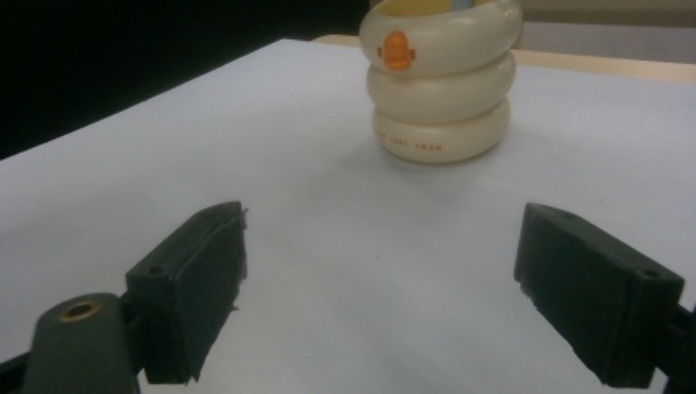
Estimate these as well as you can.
Tell me the distance from the viewpoint to pixel (636, 283). Report lengths in centimeters. -> 6.4 centimetres
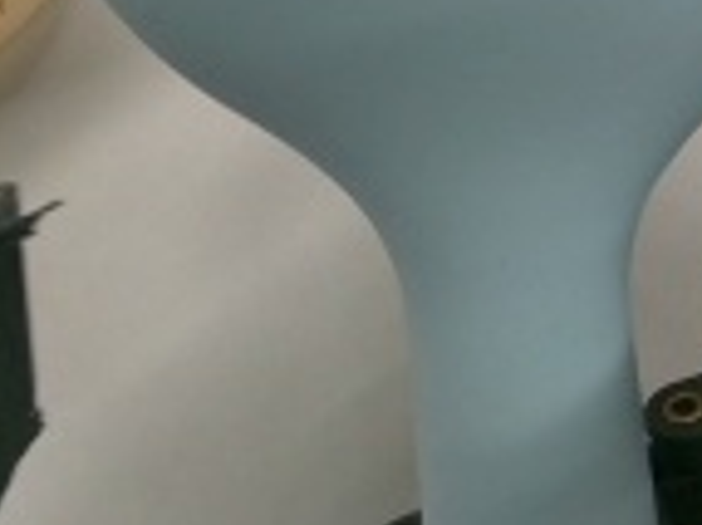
Tell me the distance from the viewpoint to pixel (257, 198). Report lengths in centimeters. -> 22.0 centimetres
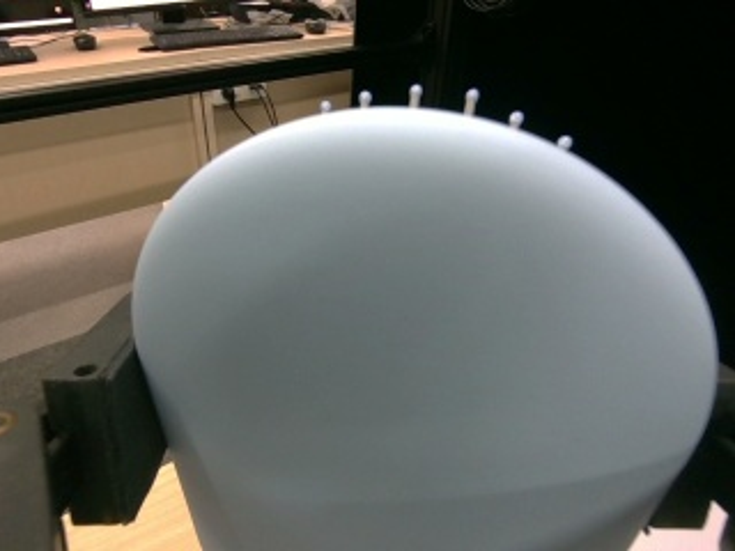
Tell me the distance from the viewpoint to pixel (37, 187). Report lengths in centimeters. -> 124.1 centimetres
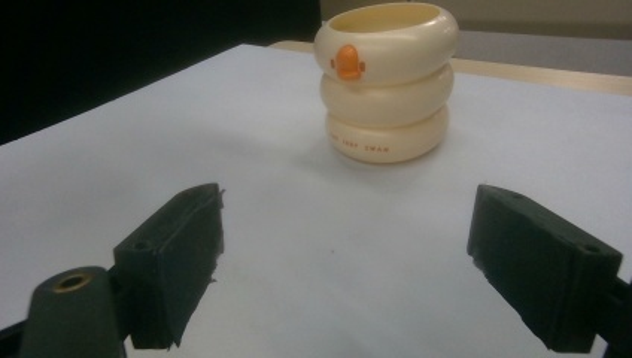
Tell me the distance from the viewpoint to pixel (483, 227). Report lengths in centimeters. -> 9.0 centimetres
